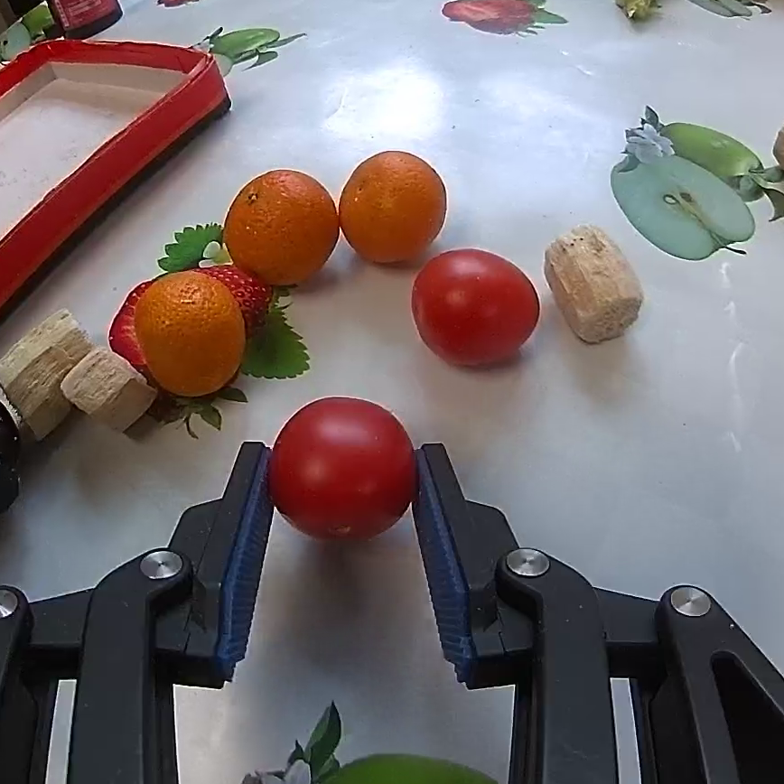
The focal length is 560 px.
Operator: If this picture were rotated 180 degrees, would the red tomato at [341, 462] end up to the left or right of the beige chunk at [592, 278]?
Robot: Right
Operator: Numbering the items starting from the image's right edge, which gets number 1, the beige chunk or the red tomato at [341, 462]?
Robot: The beige chunk
